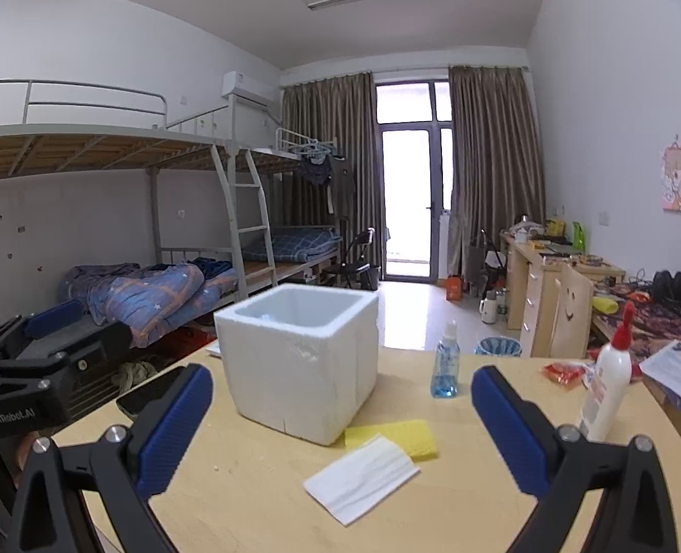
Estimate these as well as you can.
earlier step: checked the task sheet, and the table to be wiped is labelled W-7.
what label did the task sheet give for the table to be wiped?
the table was labelled W-7.
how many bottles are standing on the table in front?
two bottles
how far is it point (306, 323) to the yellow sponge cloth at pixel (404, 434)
24.5 cm
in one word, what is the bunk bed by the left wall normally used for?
sleeping
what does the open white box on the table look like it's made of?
it looks like it's made of styrofoam.
